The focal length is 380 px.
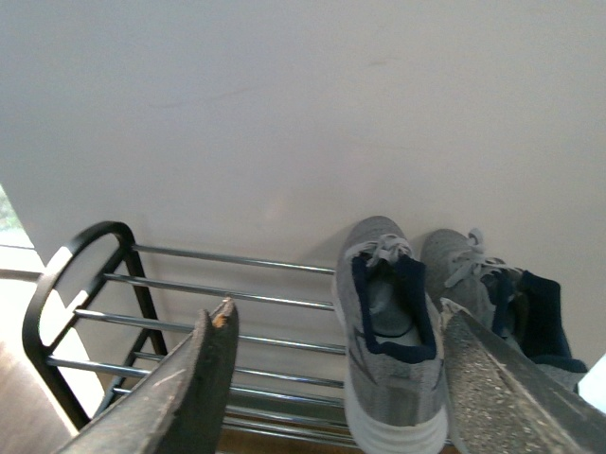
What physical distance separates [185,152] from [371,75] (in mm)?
239

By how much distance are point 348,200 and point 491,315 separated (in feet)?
0.703

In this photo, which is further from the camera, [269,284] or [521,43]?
[269,284]

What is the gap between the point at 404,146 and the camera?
0.431 meters

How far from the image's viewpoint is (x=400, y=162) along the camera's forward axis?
443 mm

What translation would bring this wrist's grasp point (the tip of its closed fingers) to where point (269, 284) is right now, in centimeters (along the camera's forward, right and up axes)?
(46.8, -5.9, -5.6)

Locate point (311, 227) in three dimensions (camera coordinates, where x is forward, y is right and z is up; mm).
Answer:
(508, 11, 7)

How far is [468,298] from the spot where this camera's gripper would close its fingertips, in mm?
315

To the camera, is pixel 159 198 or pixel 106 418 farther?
pixel 159 198

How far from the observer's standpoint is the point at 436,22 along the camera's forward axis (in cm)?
36.1

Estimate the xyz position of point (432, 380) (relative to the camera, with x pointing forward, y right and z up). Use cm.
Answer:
(26.2, 9.0, -10.3)

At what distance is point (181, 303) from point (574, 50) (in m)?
0.606

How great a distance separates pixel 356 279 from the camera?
0.346 m

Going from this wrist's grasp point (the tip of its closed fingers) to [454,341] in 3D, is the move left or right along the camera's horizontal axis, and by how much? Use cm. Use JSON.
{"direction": "right", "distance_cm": 2.6}

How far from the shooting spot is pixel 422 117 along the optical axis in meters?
0.412

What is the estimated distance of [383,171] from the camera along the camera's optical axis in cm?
45.2

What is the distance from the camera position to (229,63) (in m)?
0.400

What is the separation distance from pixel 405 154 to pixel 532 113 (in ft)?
0.450

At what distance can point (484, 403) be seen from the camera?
0.076 meters

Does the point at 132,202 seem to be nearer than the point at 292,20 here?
No

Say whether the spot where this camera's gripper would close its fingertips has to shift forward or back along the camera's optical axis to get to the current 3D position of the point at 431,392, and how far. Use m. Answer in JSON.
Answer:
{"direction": "forward", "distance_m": 0.164}

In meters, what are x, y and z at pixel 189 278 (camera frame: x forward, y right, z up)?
(0.582, -0.174, -0.071)

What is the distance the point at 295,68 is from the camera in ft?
1.300

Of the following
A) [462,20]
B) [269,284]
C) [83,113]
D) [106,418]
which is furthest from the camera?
[269,284]

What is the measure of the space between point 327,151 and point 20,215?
468mm

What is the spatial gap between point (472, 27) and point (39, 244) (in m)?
0.652

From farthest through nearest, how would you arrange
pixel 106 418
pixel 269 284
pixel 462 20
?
pixel 269 284 > pixel 462 20 > pixel 106 418
